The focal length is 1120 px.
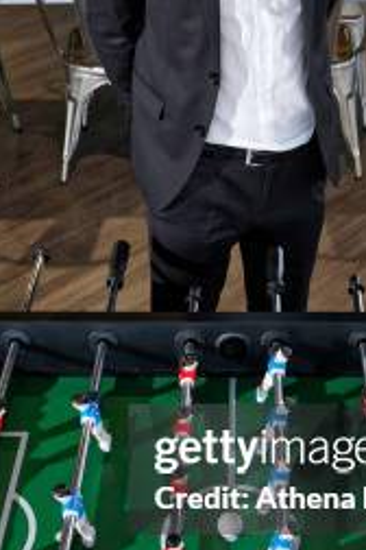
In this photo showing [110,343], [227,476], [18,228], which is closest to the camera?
[227,476]

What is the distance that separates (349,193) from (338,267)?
0.52 meters

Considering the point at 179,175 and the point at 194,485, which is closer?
the point at 194,485

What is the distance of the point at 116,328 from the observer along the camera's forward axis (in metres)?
1.91

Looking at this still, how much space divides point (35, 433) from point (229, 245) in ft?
2.25

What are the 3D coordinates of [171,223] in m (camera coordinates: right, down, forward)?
(-0.02, -0.11, 2.32)

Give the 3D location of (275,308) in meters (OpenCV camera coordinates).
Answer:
(0.17, 0.06, 2.03)

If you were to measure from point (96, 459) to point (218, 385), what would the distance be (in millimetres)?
253

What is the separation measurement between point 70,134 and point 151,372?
2361 millimetres

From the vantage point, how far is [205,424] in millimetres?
1791

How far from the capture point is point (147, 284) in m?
3.62

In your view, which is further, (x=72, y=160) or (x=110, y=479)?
(x=72, y=160)

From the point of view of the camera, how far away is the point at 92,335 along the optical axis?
6.29 feet

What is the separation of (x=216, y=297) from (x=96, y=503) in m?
0.85

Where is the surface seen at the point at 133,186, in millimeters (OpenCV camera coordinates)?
(-184, -332, 4223)

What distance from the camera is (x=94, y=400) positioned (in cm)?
180

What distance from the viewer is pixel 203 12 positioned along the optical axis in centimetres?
201

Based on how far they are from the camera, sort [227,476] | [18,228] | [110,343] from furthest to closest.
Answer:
[18,228] → [110,343] → [227,476]

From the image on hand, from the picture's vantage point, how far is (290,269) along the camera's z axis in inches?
95.3

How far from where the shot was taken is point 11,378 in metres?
1.97

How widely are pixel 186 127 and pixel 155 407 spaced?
565 mm

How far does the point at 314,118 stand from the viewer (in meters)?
2.17
